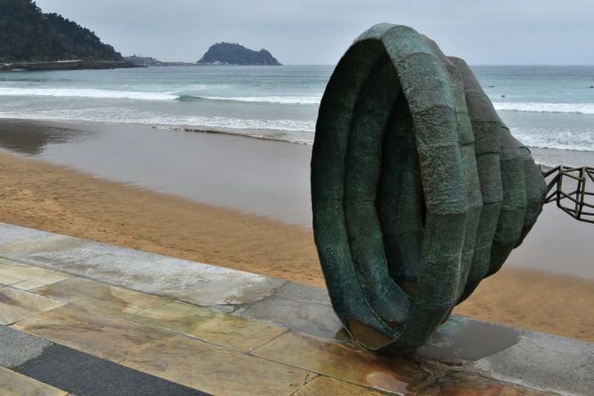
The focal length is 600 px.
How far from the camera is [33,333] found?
4.11 meters

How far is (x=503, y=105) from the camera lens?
1507 inches

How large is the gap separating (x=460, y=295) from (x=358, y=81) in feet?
4.94

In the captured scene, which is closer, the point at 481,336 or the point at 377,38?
the point at 377,38

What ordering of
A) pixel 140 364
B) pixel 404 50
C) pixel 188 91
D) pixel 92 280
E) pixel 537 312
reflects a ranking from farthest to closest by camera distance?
pixel 188 91 → pixel 537 312 → pixel 92 280 → pixel 140 364 → pixel 404 50

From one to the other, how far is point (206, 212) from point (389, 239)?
261 inches

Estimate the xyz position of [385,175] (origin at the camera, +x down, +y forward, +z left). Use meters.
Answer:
(-0.16, 4.13, -0.62)

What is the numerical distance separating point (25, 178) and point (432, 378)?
11958 millimetres

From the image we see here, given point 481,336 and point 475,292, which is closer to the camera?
point 481,336

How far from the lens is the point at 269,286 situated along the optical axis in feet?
16.8

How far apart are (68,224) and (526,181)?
770cm

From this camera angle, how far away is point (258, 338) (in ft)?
13.5

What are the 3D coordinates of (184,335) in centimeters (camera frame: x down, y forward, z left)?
(95, 414, 78)

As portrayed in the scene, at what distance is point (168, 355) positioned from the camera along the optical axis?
3.84 m

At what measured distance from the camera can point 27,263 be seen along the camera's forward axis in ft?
18.3

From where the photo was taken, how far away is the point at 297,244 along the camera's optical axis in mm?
8703

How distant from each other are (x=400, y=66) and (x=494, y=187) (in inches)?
34.2

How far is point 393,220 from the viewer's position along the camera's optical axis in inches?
162

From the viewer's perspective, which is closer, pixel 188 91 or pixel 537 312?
pixel 537 312

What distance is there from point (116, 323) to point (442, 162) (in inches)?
105

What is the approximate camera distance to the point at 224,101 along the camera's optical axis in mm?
42594

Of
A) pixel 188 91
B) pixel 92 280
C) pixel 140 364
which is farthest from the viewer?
pixel 188 91

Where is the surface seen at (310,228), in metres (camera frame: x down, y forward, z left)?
(0.49, 9.49, -0.21)
